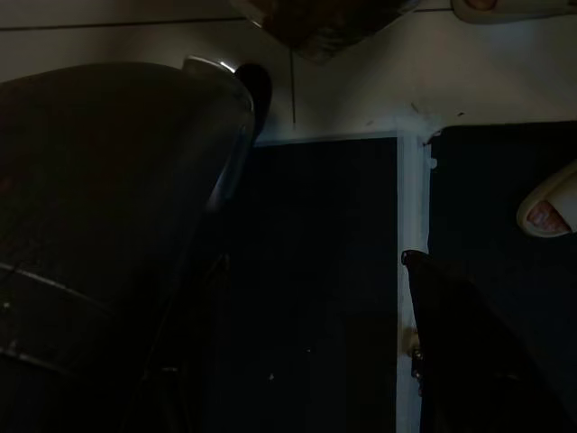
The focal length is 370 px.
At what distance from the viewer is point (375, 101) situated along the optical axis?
55.7cm

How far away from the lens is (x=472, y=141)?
0.565 m

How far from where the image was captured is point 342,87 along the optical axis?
0.552 m

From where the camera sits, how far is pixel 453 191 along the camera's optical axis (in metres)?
0.584

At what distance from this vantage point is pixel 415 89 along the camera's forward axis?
1.820 ft

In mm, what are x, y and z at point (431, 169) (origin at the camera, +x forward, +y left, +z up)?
(575, -225, 67)

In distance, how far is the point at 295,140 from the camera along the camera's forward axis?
56.6 cm

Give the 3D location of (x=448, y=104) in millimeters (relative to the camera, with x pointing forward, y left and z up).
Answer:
(559, -245, 165)

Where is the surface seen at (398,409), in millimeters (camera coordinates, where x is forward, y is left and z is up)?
(694, -210, -376)

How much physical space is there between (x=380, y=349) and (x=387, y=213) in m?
0.261

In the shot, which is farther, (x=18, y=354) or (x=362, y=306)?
(x=362, y=306)

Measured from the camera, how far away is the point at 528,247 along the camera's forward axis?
0.585 meters

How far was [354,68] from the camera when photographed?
548mm

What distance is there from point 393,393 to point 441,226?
1.108 feet

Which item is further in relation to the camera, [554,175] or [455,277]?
[554,175]

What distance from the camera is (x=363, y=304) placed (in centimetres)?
65.9

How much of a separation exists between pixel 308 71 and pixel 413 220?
0.282m

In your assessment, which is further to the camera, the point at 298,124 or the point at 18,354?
the point at 298,124

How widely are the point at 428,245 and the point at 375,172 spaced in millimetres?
146

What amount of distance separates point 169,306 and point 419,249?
0.561 meters

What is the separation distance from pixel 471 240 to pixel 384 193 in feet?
0.526
